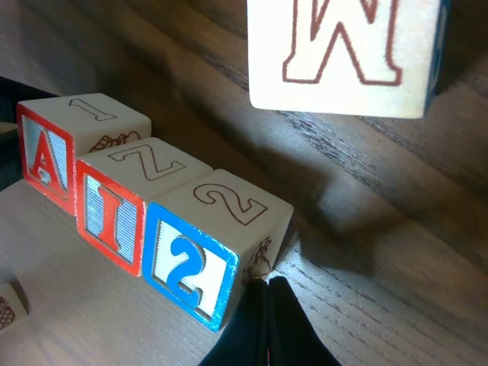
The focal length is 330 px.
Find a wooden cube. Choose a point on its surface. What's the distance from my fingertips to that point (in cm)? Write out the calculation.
Where the fingertips would meet: at (262, 302), depth ≈ 9.5 cm
Wooden cube: at (70, 126), depth ≈ 10.0 cm
Ahead = object depth - fingertip depth = 10.0 - 9.5 = 0.5 cm
Right of the fingertips ≈ -5.8 cm
Down from the fingertips ≈ -5.1 cm
Total distance = √(ahead² + right² + down²) = √(0.5² + (-5.8)² + (-5.1)²) = 7.7 cm
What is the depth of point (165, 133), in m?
0.12
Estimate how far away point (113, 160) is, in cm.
9.8
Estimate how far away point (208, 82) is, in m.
0.10
